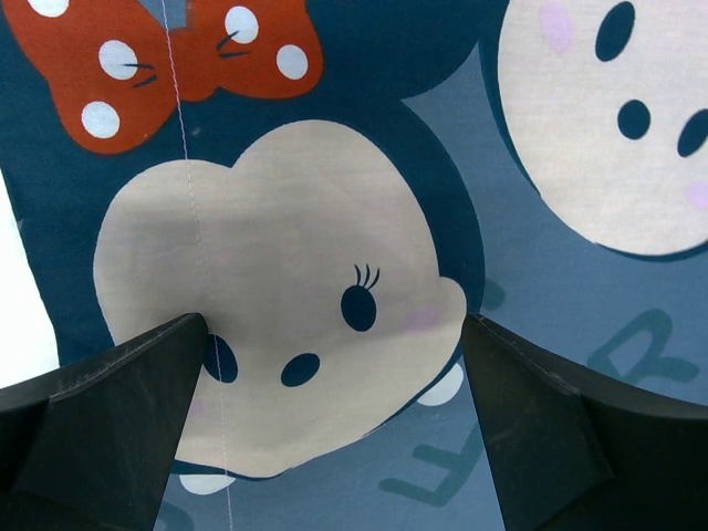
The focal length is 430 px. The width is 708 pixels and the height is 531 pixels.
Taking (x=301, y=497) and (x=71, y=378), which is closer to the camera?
(x=71, y=378)

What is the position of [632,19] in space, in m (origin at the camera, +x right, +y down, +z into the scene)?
(0.099, -0.089, 0.151)

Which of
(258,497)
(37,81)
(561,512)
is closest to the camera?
(561,512)

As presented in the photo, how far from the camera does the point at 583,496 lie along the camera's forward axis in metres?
0.073

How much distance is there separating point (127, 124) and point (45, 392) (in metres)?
0.080

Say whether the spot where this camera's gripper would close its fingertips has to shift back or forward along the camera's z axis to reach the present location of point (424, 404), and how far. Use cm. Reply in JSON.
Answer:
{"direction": "forward", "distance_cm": 3.5}

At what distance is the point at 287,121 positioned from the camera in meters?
0.136

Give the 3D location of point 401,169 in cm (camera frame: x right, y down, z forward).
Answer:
(1.8, -3.6, 15.0)

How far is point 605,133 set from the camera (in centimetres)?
16.5

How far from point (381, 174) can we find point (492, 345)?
0.068 meters

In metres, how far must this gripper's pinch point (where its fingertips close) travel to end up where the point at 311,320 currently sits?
0.013

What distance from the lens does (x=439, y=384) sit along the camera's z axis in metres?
0.183

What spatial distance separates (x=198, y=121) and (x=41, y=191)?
0.164 feet

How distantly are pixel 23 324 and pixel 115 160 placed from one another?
0.060 meters

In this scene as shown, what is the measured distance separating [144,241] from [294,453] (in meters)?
0.102

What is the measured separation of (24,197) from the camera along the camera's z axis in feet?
0.408

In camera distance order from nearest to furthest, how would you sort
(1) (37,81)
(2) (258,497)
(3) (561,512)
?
(3) (561,512) → (1) (37,81) → (2) (258,497)

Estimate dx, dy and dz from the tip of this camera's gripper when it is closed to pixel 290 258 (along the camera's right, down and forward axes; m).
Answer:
(-0.015, -0.022, 0.001)

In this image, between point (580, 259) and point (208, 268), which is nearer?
point (208, 268)

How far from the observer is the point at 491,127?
153 millimetres

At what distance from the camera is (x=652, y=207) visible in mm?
181

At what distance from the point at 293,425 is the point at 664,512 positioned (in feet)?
0.439

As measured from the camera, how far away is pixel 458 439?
0.194 metres

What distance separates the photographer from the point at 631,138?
16.8 cm

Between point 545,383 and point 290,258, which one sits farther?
point 290,258

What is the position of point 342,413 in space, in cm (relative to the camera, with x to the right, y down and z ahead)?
(-0.3, 5.7, 17.6)

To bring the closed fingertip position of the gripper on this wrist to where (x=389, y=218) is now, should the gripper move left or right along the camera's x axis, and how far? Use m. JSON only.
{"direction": "right", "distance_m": 0.020}
